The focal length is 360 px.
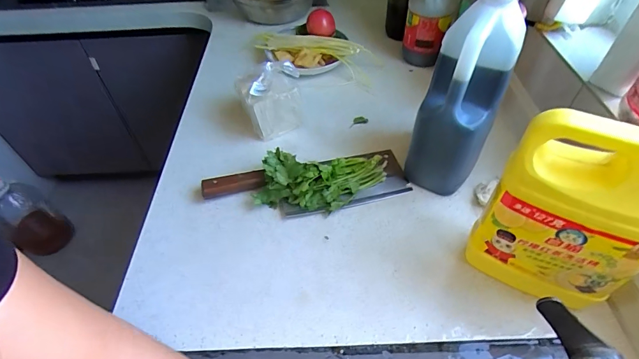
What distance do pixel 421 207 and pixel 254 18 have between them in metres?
0.883

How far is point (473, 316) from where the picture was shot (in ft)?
1.353

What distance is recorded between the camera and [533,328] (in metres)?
0.402

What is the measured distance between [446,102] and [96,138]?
155.0 cm

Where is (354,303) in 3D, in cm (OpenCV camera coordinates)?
(4.1, 14.8, 42.7)

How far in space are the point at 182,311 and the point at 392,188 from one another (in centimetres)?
32.6

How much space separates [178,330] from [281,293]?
0.123 meters

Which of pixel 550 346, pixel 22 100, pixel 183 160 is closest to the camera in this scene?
pixel 550 346

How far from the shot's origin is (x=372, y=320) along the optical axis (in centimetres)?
41.0

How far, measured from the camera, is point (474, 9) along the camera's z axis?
41.0 centimetres

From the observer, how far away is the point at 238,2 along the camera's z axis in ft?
3.852

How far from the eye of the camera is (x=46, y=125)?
4.910 feet

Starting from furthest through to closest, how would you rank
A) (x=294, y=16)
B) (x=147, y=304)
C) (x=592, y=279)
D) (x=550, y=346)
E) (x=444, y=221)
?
(x=294, y=16)
(x=444, y=221)
(x=147, y=304)
(x=550, y=346)
(x=592, y=279)

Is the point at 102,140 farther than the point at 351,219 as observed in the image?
Yes

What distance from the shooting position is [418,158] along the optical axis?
509 millimetres

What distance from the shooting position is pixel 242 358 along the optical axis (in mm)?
393

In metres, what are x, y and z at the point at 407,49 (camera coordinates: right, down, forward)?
(0.185, -0.273, 0.758)

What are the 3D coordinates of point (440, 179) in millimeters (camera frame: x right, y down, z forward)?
(170, 0, 505)

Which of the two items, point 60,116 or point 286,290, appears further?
point 60,116

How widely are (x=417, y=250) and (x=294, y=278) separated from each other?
16.3 cm

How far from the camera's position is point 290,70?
24.31 inches

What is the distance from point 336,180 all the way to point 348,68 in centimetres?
34.8

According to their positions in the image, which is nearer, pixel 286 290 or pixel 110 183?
pixel 286 290
